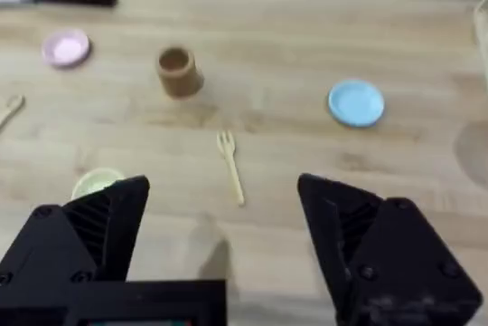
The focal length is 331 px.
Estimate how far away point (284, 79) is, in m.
0.526
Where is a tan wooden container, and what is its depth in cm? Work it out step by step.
Location: (176, 71)
Opposite edges: (167, 49), (190, 96)
Size in the image = √((190 - 167)² + (96 - 49)²) = 52 px
Real size ≈ 7.6 cm
Depth = focal length · real size / size in the image = 331 · 7.6 / 52 = 48.4 cm
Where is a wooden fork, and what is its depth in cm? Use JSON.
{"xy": [231, 167], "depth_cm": 46.1}
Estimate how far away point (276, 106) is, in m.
0.504
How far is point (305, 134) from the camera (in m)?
0.481
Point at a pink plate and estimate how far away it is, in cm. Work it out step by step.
Location: (66, 48)
Opposite edges: (41, 48), (91, 48)
Size in the image = 91 - 41 = 50 px
Real size ≈ 8.3 cm
Depth = focal length · real size / size in the image = 331 · 8.3 / 50 = 54.9 cm
